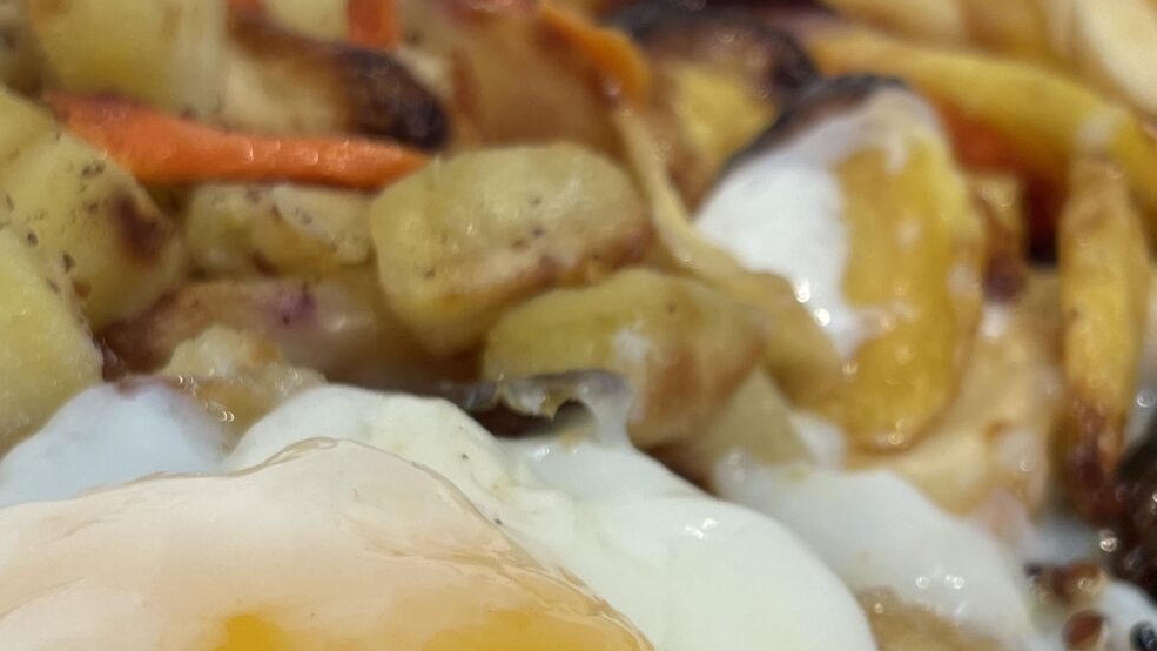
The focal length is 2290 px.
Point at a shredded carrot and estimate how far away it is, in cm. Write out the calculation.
Position in the image: (228, 149)
Opposite edges: (60, 125), (421, 167)
Apparent span = √((421 − 60)² + (167 − 125)²) = 363 px
Physical span ≈ 2.5 cm
Distance = focal length × physical span / apparent span = 2290 × 2.5 / 363 = 15.8 cm
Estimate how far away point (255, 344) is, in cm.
15.2
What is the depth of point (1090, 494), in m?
0.171
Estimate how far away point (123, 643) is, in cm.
12.1
